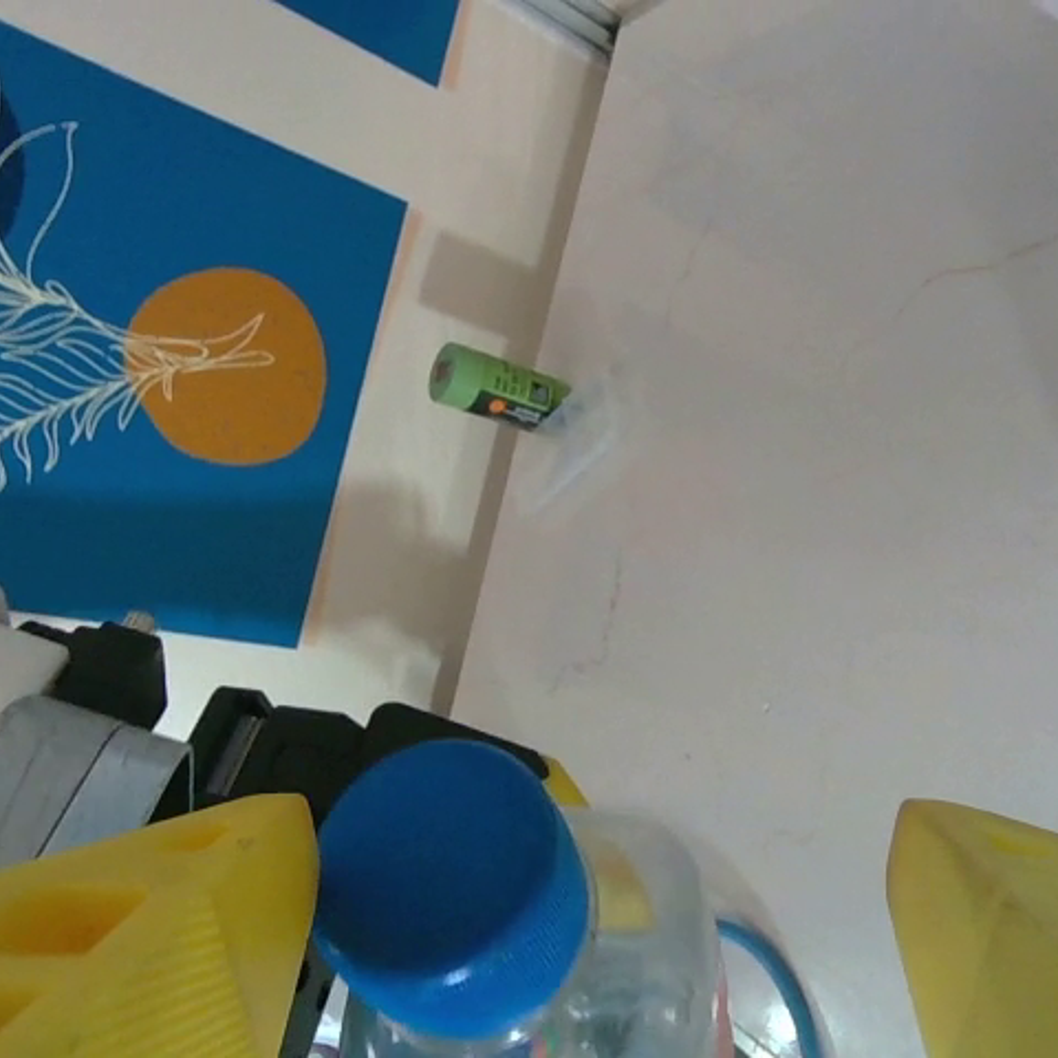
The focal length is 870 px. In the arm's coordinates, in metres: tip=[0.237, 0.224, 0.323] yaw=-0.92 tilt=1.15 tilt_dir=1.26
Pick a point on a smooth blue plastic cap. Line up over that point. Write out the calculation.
Smooth blue plastic cap: at (455, 882)
Where the gripper would land: right of the image
Offset right in the image ≈ -0.014 m
Offset up in the image ≈ -0.005 m
Image right, in the arm's axes = (cos(yaw), sin(yaw)) = (cos(-0.92), sin(-0.92)) = (0.606, -0.796)
Image up, in the arm's axes = (-sin(yaw), cos(yaw)) = (0.796, 0.606)
Move = offset right * image right + offset up * image up = -0.014 * (0.606, -0.796) + (-0.005) * (0.796, 0.606) = (-0.012, 0.008) m
New position = tip + move = (0.237, 0.224) + (-0.012, 0.008) = (0.225, 0.232) m
Length of the move = sqrt((-0.012)^2 + 0.008^2) = 0.014 m
Lined up to begin with (within 0.02 m)? 0.014 < 0.02, so yes
